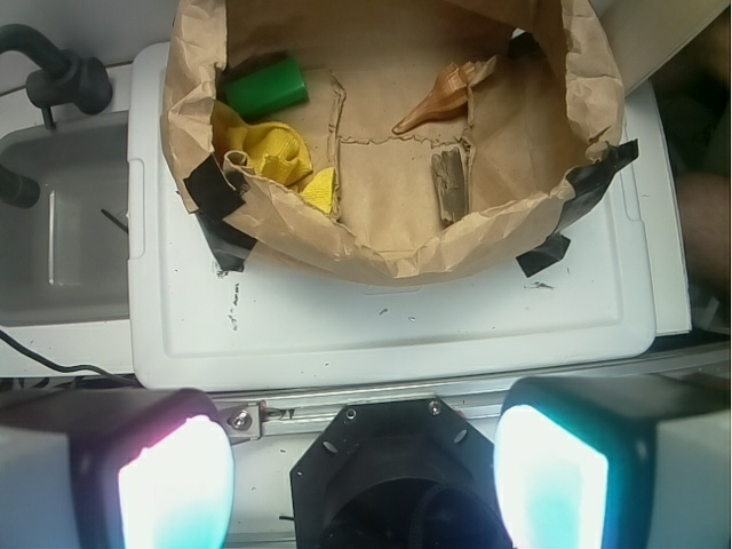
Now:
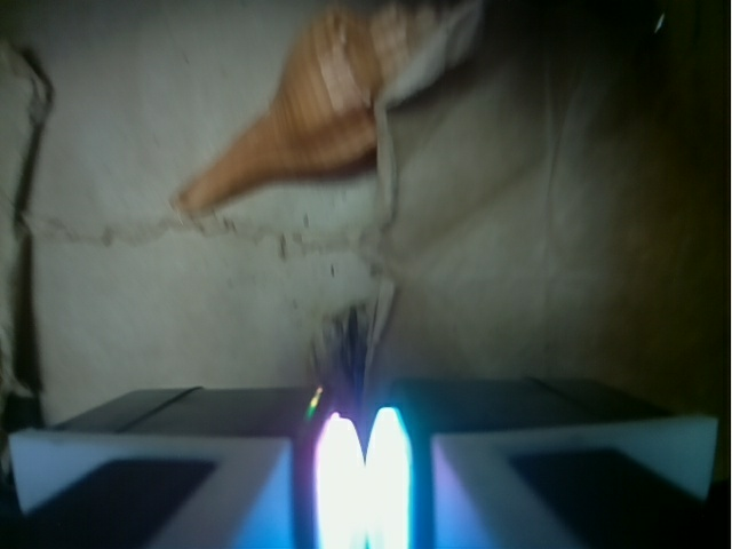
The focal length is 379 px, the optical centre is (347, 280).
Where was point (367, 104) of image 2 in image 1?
[465, 86]
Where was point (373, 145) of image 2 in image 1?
[466, 101]
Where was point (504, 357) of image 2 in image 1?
[518, 179]
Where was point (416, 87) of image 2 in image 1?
[479, 81]
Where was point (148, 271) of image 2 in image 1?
[382, 154]
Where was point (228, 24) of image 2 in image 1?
[409, 73]
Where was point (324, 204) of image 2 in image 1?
[445, 129]
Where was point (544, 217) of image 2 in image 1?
[525, 128]
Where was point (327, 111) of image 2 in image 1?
[453, 89]
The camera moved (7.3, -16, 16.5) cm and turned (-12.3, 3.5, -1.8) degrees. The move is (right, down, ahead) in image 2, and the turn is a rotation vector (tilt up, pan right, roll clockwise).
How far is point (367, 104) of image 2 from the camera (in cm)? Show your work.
Same point in image 1: (465, 86)
Lens distortion: small
Corrected for the turn = (465, 86) rotated by (12.3, -3.5, 1.8) degrees = (464, -22)
Disparity in y = -22 − 104 = -126 px
Pixels from centre = -22 − 280 = -302 px
Depth = (focal length × move down − pixels from centre × move ahead) / disparity = (379 × (-16) − (-302) × 16.5) / (-126) = (-6064 − (-4983)) / (-126) = -1081 / (-126) = 8.6 cm
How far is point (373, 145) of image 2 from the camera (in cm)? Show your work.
Same point in image 1: (466, 101)
Lens distortion: small
Corrected for the turn = (466, 101) rotated by (12.3, -3.5, 1.8) degrees = (463, -3)
Disparity in y = -3 − 145 = -148 px
Pixels from centre = -3 − 280 = -283 px
Depth = (focal length × move down − pixels from centre × move ahead) / disparity = (379 × (-16) − (-283) × 16.5) / (-148) = (-6064 − (-4669.5)) / (-148) = -1394.5 / (-148) = 9.4 cm
